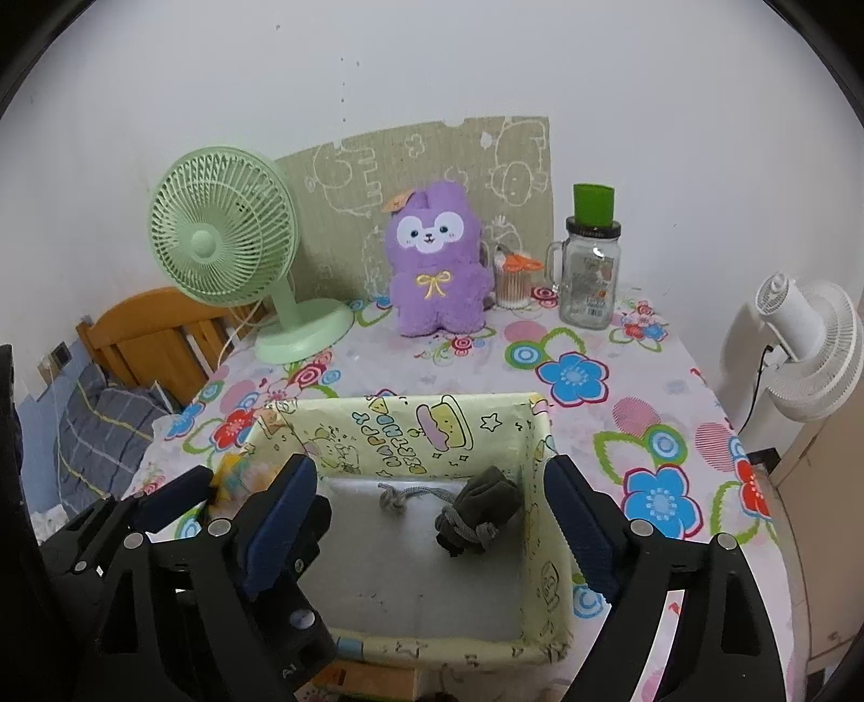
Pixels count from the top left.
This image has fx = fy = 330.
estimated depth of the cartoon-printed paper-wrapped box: 21.8 cm.
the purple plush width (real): 12.1 cm.
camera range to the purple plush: 41.3 cm.
